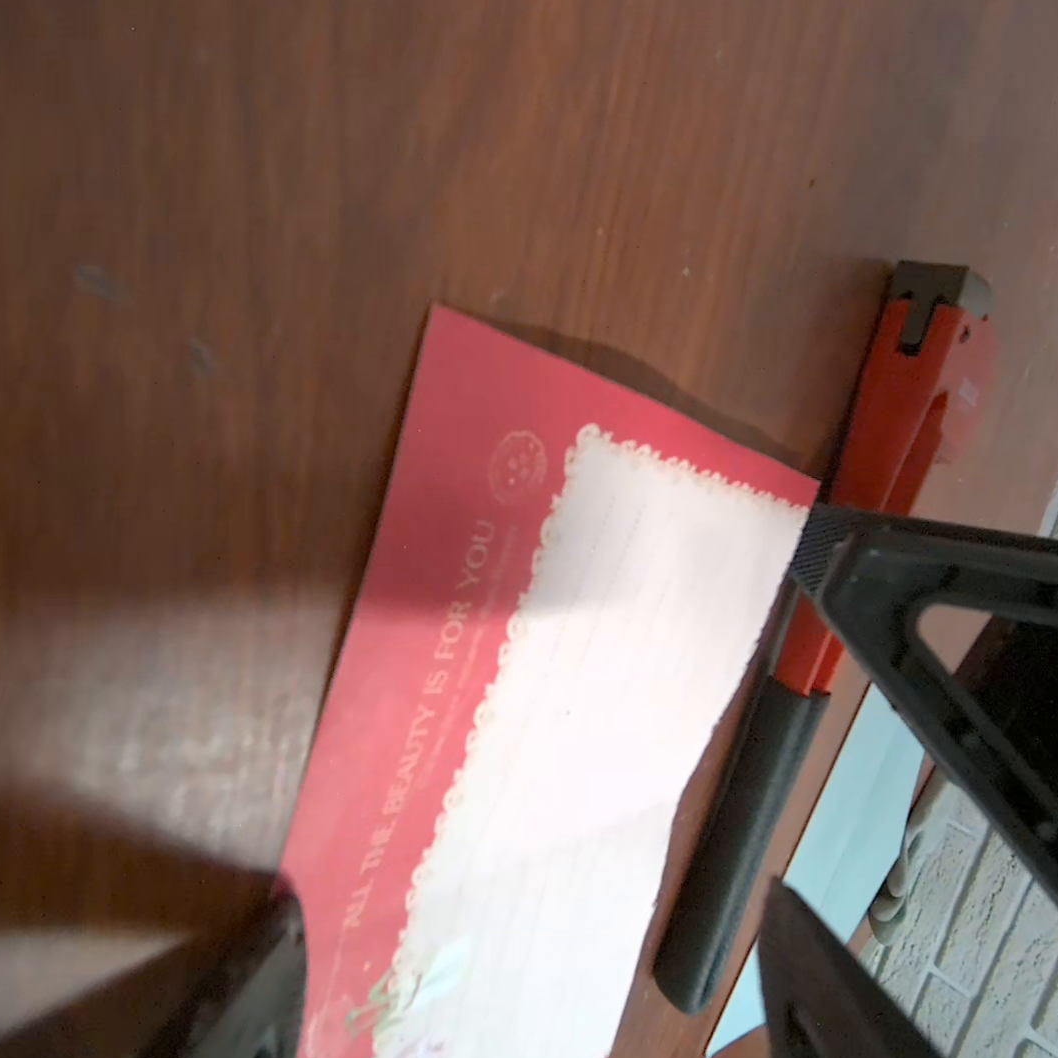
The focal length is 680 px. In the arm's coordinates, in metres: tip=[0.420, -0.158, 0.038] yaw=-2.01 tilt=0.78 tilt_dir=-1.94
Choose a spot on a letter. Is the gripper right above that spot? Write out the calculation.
Letter: pixel (581, 743)
Where the gripper would land: (419, 824)
Error right in the picture ≈ 0.038 m
Error up in the picture ≈ -0.006 m (measured parallel to the ground, though from here the point appears above the landing spot)
Picture right, in the arm's axes = (cos(yaw), sin(yaw)) = (cos(-2.01), sin(-2.01)) = (-0.425, -0.905)
Picture up, in the arm's axes = (-sin(yaw), cos(yaw)) = (0.905, -0.425)
Move = error right · picture right + error up · picture up = 0.038 · (-0.425, -0.905) + (-0.006) · (0.905, -0.425) = (-0.022, -0.032) m
Target = tip + move = (0.420, -0.158) + (-0.022, -0.032) = (0.398, -0.190) m
Distance to move = √((-0.022)² + (-0.032)²) = 0.039 m
Lined up (within 0.02 m)? 0.039 ≥ 0.02, so no
